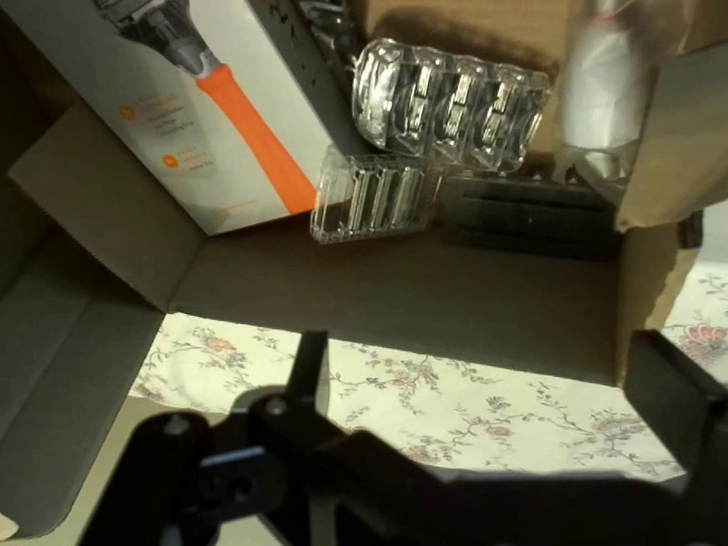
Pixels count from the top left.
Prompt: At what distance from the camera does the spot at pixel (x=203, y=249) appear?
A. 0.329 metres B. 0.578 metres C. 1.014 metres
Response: A

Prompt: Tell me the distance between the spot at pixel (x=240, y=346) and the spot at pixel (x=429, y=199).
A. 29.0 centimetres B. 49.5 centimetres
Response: A

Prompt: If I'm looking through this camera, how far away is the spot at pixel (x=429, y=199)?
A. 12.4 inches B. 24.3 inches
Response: A

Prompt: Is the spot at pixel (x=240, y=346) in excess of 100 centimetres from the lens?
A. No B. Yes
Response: A

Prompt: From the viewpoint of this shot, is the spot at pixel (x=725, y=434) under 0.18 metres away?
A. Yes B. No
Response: A

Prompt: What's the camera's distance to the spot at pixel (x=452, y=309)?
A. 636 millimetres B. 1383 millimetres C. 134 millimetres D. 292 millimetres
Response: D

